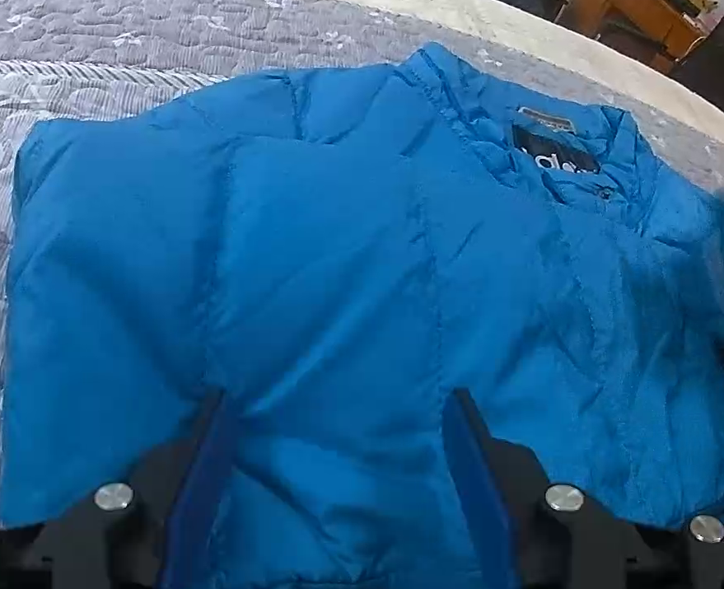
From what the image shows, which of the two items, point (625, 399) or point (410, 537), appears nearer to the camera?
point (410, 537)

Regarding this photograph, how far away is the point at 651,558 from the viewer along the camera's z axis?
6.7 centimetres

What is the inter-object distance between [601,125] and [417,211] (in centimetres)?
24.3

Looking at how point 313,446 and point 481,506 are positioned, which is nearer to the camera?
point 481,506

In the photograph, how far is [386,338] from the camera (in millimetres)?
140

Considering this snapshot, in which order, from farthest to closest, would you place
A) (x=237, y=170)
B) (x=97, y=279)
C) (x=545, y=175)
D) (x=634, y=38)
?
(x=634, y=38), (x=545, y=175), (x=237, y=170), (x=97, y=279)

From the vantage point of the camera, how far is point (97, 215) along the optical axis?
0.408 ft

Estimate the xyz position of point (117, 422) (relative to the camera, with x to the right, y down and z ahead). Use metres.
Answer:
(-0.055, 0.029, 0.104)

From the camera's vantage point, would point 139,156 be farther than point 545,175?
No

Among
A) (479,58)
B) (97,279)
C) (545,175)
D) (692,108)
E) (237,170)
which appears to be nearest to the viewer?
(97,279)

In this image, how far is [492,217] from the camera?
7.22 inches

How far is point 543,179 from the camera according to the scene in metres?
0.264

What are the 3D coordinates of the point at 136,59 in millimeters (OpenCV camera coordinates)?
(-126, -132, 246)

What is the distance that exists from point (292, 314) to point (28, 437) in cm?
7.5

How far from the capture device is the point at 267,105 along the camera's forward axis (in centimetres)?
21.5

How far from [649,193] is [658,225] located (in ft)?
0.100

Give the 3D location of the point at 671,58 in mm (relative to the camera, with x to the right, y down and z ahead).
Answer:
(1347, -1003, 1733)

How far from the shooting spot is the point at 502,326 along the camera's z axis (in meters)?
0.153

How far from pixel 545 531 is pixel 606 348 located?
11.3 cm

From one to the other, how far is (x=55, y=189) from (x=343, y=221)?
8.8cm

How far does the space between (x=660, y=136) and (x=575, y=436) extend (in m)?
0.403

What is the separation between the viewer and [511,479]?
3.33 inches

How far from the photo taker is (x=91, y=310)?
0.112 m
